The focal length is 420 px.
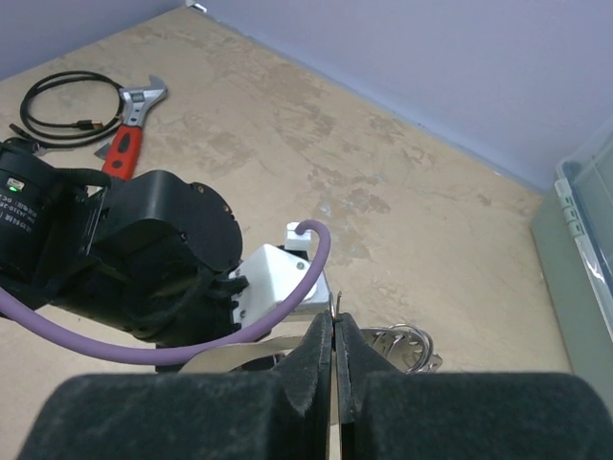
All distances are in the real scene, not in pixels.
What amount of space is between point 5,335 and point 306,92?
0.54 metres

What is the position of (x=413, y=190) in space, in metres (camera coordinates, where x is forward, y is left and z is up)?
(0.599, -0.156, 0.058)

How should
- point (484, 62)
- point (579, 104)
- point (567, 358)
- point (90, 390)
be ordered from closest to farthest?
point (90, 390), point (567, 358), point (579, 104), point (484, 62)

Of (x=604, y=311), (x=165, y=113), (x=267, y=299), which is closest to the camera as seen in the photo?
(x=267, y=299)

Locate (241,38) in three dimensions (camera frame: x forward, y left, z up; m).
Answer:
(0.805, 0.122, 0.363)

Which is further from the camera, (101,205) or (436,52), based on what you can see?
(436,52)

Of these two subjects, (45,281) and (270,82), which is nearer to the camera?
(45,281)

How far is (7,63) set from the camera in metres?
0.69

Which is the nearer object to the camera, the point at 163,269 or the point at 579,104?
the point at 163,269

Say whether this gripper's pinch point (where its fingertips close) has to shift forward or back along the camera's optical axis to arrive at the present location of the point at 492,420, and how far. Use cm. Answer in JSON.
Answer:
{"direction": "back", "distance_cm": 11.7}

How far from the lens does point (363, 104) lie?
2.332 feet

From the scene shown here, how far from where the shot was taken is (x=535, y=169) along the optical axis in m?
0.63

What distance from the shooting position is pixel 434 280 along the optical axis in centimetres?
50.9

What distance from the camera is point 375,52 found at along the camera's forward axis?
0.69 meters

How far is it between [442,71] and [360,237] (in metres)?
0.31

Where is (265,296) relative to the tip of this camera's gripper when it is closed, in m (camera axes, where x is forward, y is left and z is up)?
(0.143, 0.038, -0.018)

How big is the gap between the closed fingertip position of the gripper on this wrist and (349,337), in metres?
0.04

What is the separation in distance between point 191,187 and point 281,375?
0.18 meters

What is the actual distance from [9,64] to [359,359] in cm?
81.9

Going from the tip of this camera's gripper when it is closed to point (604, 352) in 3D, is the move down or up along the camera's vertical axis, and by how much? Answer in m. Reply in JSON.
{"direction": "down", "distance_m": 0.090}

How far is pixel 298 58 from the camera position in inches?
30.65

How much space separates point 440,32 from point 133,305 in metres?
0.56

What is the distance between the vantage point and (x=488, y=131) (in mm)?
643

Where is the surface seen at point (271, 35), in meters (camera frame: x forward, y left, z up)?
(0.804, 0.066, 0.370)

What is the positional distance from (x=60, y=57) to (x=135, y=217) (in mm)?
660

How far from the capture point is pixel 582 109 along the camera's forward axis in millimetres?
537

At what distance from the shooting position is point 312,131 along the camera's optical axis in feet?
2.16
